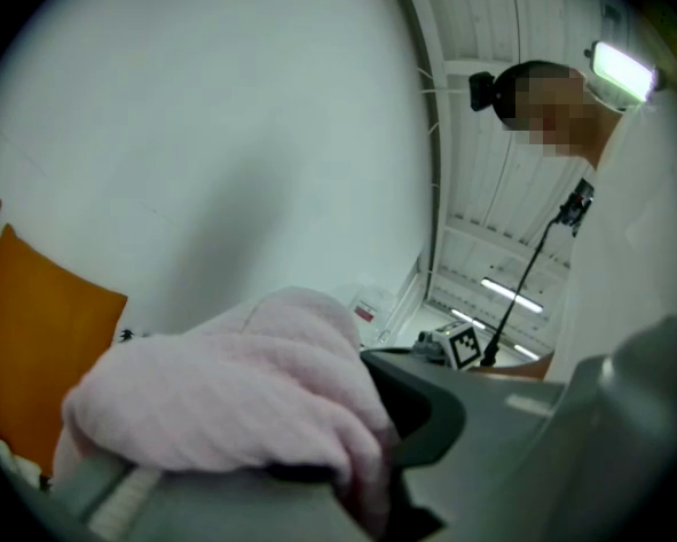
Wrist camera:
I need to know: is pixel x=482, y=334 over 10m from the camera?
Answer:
no
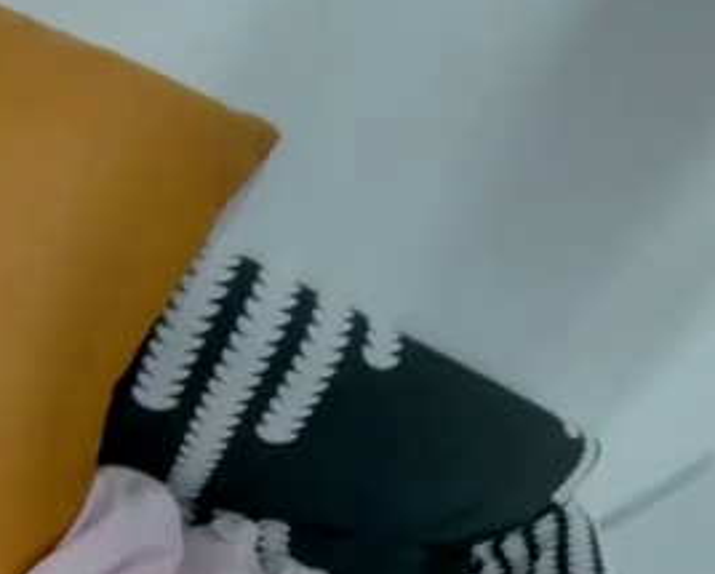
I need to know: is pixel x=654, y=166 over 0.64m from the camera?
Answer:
no
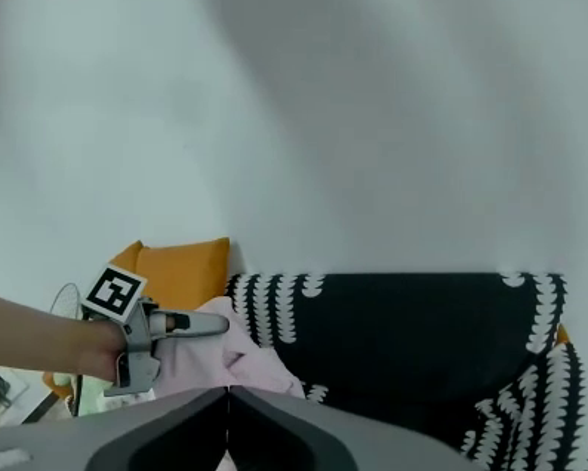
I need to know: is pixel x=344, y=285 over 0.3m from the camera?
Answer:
yes
